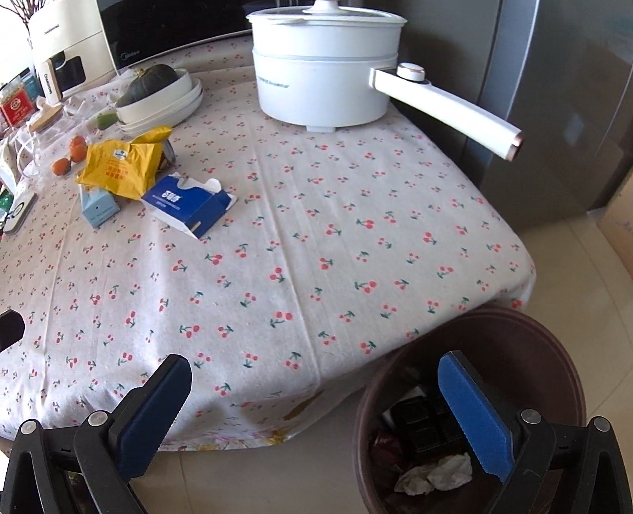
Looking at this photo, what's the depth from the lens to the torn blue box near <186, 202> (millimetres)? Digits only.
235
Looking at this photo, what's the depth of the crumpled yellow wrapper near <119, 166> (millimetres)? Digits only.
259
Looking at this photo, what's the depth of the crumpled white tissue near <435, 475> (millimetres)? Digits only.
277
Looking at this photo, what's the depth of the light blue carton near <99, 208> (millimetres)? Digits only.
266
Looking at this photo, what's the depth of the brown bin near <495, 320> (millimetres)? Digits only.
227
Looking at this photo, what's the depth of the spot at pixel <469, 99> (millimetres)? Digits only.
350
